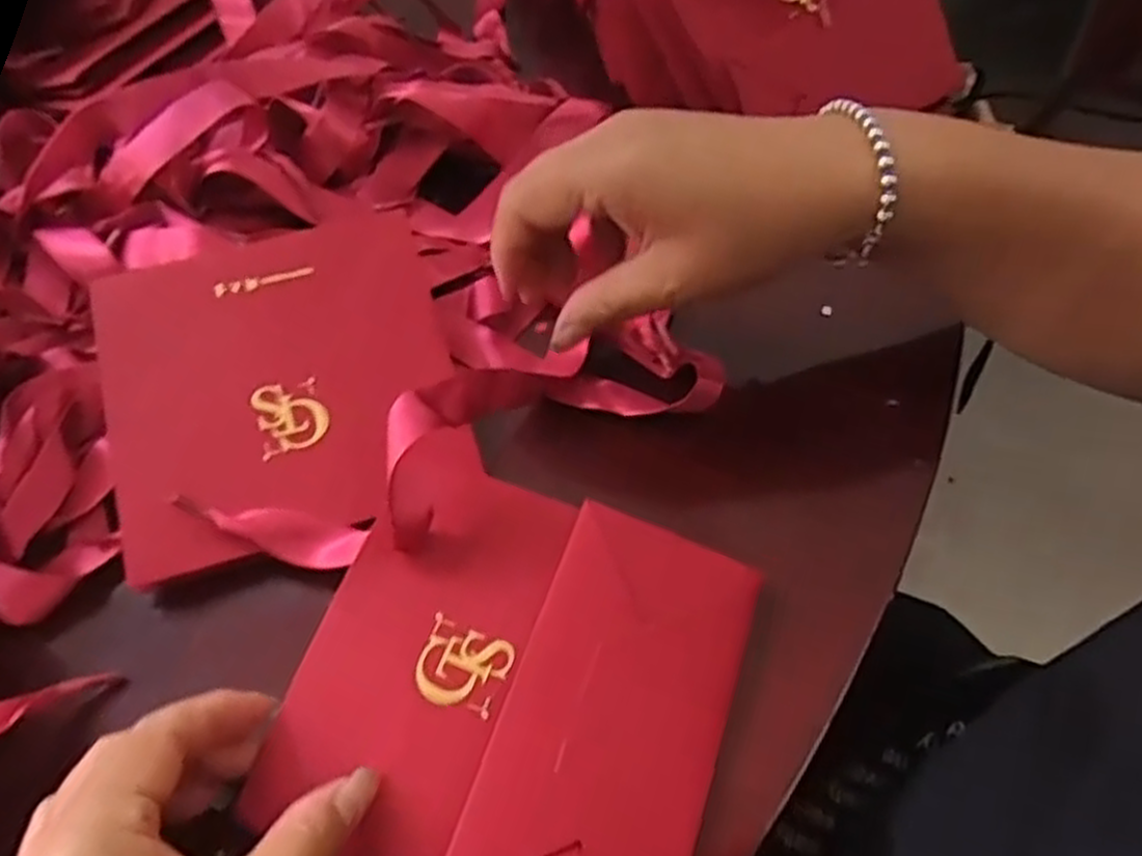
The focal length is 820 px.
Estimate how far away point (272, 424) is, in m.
0.34
